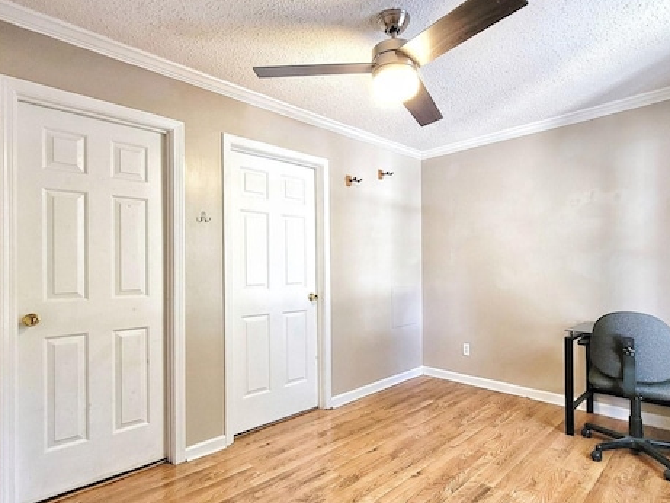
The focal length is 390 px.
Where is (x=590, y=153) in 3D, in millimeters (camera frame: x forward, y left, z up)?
(3094, -2143, 816)

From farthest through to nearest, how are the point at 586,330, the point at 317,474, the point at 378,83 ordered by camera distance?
the point at 586,330 > the point at 317,474 > the point at 378,83

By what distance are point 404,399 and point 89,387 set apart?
2.45 meters

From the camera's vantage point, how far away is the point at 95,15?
2073 millimetres

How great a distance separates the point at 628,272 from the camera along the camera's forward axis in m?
2.87

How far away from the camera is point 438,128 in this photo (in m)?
3.53

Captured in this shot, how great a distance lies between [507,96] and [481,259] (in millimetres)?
1570

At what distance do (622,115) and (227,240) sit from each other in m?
3.18

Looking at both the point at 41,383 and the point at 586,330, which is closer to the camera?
the point at 41,383

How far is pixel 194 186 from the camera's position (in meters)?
2.63

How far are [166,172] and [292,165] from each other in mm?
1034

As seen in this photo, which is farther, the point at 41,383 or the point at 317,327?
the point at 317,327

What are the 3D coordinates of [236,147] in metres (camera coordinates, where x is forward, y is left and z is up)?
(2.88, 0.70, 0.75)

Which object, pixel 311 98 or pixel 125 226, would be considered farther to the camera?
pixel 311 98

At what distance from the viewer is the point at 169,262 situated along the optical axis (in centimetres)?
255

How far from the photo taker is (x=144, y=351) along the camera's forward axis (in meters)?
2.47

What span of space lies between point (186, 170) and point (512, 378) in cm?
329

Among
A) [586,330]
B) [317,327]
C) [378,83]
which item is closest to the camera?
[378,83]

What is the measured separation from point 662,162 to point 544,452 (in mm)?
2277

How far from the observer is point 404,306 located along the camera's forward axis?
4.11m

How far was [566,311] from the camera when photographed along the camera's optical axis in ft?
10.5

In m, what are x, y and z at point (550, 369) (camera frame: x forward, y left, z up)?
(3.29, -1.92, -1.06)

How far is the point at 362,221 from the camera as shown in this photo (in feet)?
12.2
